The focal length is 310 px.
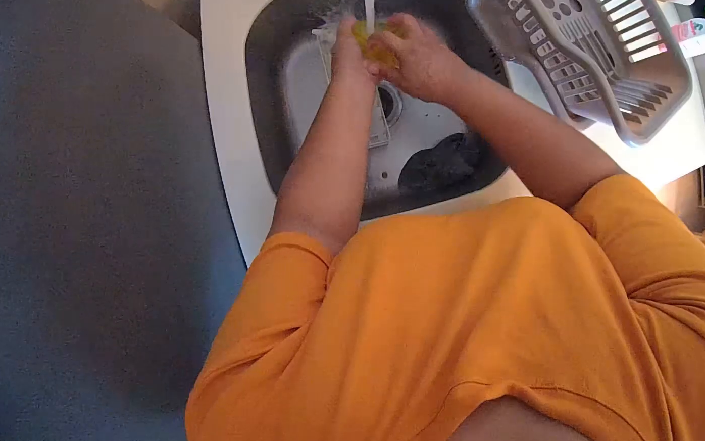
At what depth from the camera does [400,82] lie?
0.349 meters

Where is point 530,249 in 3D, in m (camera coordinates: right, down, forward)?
(0.127, 0.023, 0.197)

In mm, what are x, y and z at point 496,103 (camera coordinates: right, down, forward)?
(155, -127, 295)

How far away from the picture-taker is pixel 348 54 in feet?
1.250

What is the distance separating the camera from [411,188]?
1.978 feet

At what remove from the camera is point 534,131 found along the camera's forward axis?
27.2cm

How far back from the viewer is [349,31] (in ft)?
1.270

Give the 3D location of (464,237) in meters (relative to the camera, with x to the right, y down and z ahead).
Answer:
(0.084, 0.014, 0.225)

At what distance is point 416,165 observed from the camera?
0.585 metres

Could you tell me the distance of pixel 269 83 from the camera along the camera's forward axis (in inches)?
22.20

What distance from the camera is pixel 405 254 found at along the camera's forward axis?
22.9 cm

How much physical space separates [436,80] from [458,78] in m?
0.026

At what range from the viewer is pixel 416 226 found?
0.252 metres
